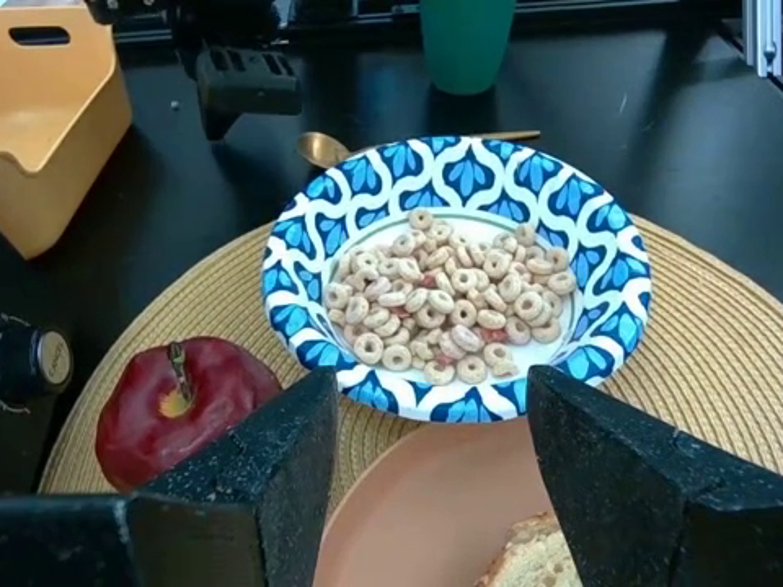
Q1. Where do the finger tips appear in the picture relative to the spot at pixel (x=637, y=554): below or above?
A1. Above.

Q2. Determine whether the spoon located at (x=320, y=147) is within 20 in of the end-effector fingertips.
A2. Yes.

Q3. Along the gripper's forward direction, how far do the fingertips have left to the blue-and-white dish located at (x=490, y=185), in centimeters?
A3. Around 21.9 cm.

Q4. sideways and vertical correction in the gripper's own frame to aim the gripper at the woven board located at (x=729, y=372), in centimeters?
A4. 15.5 cm right and 6.4 cm down.

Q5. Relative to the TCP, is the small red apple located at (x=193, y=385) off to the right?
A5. No.

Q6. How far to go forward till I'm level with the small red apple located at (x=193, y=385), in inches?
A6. Around 2.2 in.

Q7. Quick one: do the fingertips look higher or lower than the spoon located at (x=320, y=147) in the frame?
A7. Lower.

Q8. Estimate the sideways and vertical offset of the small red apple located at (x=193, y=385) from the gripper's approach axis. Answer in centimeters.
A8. 7.3 cm left and 3.1 cm down.

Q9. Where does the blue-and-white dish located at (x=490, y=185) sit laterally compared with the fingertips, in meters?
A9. 0.051 m right.

